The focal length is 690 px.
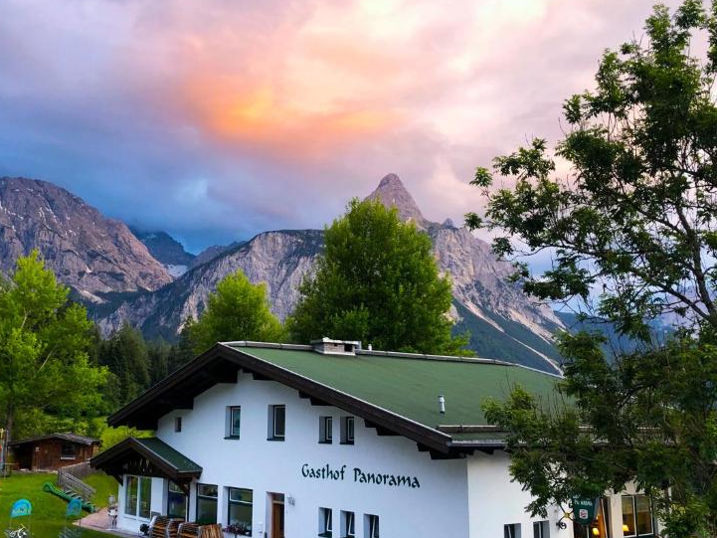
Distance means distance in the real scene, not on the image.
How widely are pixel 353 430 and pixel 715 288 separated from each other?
11.3 meters

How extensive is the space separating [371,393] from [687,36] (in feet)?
42.3

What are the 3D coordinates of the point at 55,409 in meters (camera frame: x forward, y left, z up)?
(70.58, 32.08, -14.84)

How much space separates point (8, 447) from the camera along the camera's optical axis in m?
54.7

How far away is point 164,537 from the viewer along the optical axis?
27480 millimetres

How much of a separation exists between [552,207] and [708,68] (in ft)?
14.4

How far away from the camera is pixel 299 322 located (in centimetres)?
4940

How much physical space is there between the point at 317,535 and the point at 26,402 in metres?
43.1

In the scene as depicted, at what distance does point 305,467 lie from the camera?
2320 cm

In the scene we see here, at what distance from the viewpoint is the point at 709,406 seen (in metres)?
12.9

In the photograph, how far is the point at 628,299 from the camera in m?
15.7

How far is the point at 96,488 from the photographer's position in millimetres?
47325

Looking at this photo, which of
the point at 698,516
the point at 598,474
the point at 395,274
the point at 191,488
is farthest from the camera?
the point at 395,274

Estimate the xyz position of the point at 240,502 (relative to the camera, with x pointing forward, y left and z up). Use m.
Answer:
(25.94, 4.52, -8.91)

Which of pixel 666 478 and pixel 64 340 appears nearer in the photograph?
pixel 666 478

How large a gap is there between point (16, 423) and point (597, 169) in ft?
205

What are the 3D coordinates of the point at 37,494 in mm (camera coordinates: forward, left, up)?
(40097, 19365, -13622)

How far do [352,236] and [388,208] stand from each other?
489 centimetres

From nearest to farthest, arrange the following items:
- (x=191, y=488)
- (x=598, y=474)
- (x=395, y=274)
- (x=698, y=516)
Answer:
(x=698, y=516) → (x=598, y=474) → (x=191, y=488) → (x=395, y=274)

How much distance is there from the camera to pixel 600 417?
14.9 m

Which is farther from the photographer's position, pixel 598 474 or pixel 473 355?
pixel 473 355

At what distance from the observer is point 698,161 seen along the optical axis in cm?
1586

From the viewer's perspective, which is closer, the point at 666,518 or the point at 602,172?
the point at 666,518
